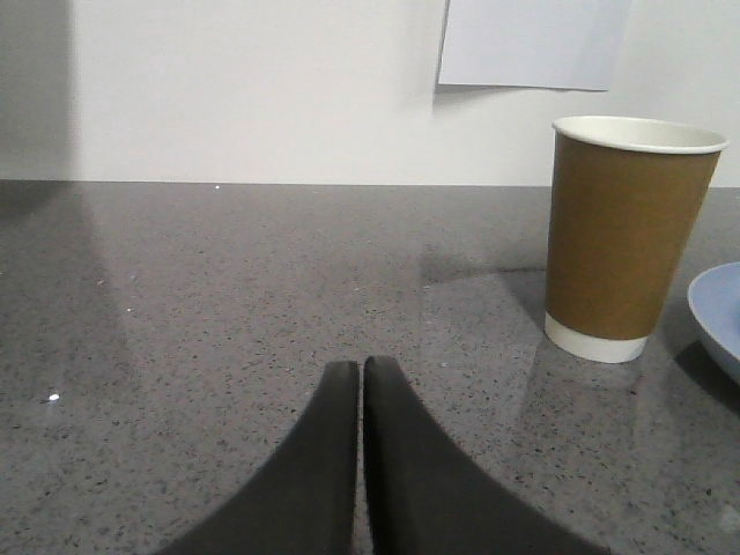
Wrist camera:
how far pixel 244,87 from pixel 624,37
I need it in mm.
That's roughly 419 mm.
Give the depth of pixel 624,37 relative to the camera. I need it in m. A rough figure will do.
0.63 m from the camera.
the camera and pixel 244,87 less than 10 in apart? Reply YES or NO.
NO
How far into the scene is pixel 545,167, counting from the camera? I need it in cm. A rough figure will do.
Its depth is about 69 cm.
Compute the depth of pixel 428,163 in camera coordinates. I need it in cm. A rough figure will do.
Pixel 428,163 sits about 67 cm away.
